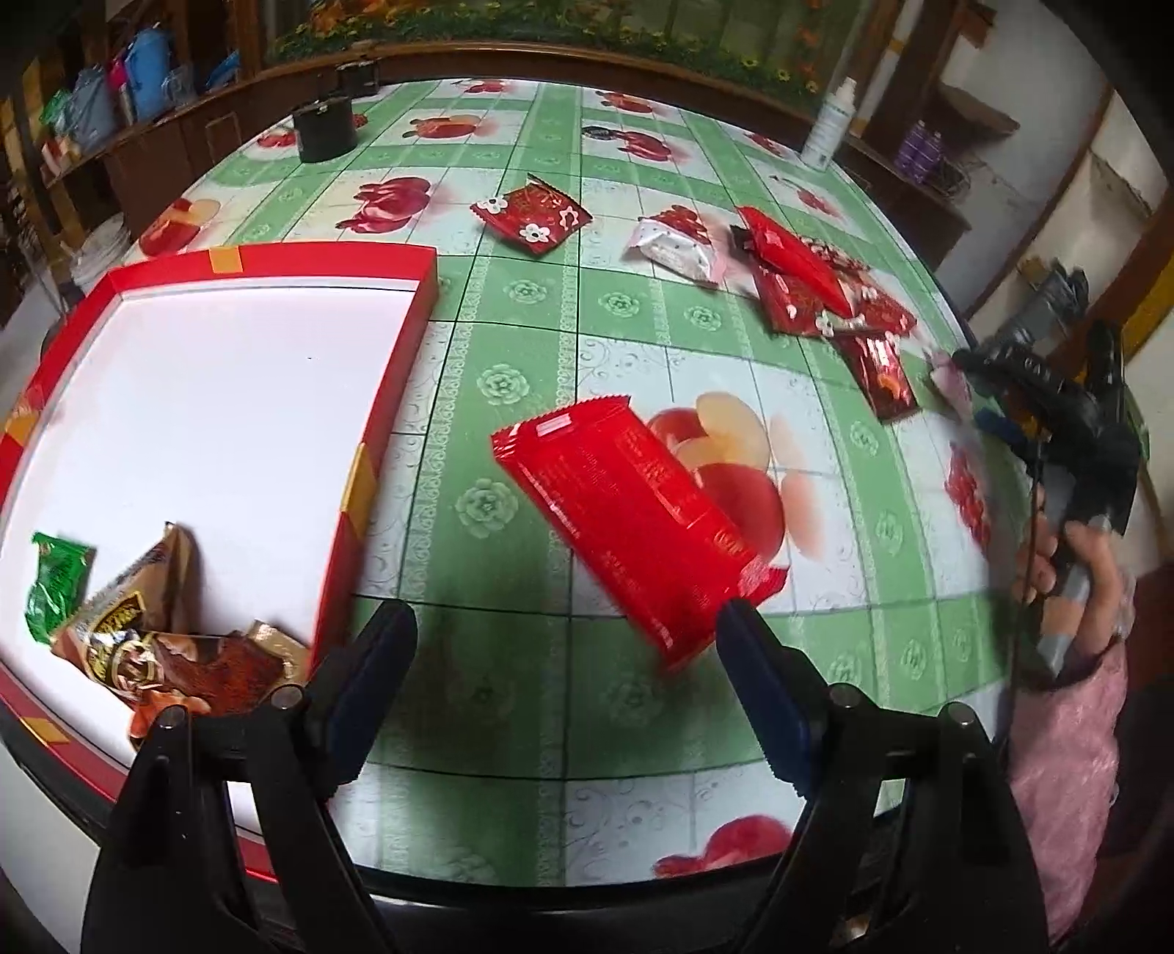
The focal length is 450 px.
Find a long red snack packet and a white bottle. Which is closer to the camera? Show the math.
Long red snack packet: at (670, 558), depth: about 15.4 cm
White bottle: at (825, 133), depth: about 42.0 cm
Depths: 15.4 < 42.0
Closer: long red snack packet
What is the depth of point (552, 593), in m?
0.154
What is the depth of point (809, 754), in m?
0.060
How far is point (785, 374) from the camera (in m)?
0.227
